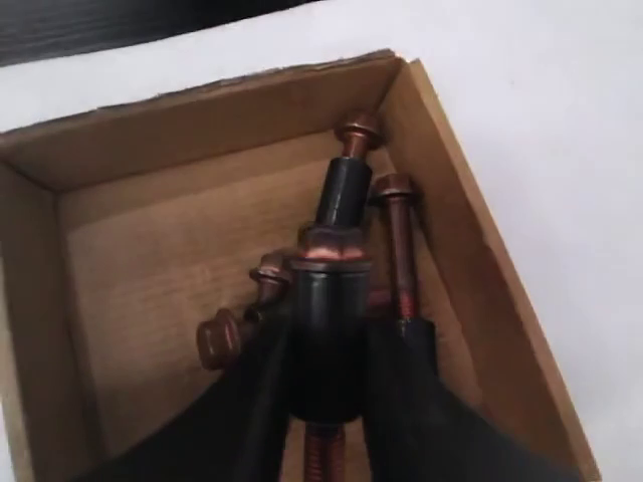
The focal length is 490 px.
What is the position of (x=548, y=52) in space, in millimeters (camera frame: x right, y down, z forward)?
(111, -82, 246)

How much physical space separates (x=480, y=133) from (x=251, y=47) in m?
0.11

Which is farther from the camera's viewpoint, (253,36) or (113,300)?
(253,36)

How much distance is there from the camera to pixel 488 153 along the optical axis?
22.6 centimetres

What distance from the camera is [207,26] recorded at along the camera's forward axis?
0.23 m

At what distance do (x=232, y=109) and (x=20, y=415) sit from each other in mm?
113

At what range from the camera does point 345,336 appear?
0.360 feet

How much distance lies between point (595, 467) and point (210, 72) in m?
0.20

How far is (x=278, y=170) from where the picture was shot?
0.21 meters

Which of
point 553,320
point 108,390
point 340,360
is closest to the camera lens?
point 340,360

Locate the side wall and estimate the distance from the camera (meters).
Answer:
[480, 241], 0.173 meters

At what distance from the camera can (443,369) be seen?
19.2 cm

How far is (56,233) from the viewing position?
0.18 metres

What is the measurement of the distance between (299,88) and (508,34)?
0.418 feet

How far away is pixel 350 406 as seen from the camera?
4.37 inches

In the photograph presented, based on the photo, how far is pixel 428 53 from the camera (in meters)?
0.24

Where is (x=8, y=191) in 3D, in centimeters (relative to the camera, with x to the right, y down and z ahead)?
(-10.1, -0.9, 16.1)

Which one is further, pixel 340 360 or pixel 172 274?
pixel 172 274

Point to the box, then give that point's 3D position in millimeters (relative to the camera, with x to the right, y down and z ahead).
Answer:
[202,121], at (-43, -35, 176)
